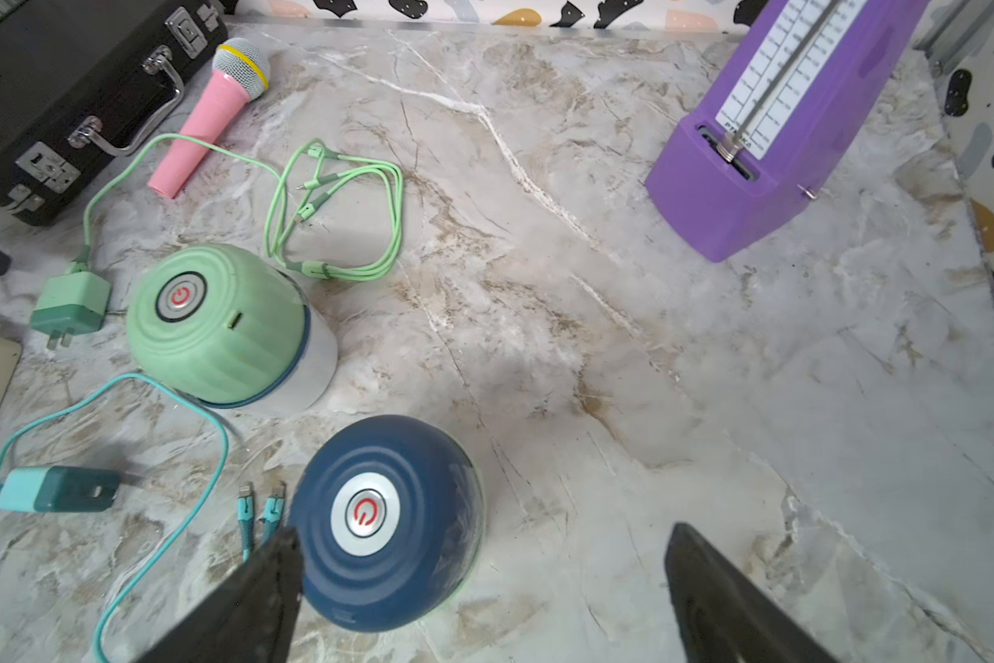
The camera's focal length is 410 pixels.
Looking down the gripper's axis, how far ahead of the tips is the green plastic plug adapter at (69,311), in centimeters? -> around 23.6 cm
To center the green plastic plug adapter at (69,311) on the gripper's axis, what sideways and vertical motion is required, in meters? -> 0.348 m left and 0.059 m down
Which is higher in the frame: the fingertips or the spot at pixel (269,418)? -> the spot at pixel (269,418)
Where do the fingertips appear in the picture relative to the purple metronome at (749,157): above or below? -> below
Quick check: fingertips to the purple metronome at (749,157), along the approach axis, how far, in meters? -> around 0.221 m
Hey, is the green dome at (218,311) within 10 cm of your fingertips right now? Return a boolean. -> false
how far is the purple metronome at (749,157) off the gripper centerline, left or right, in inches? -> 6.7 in right
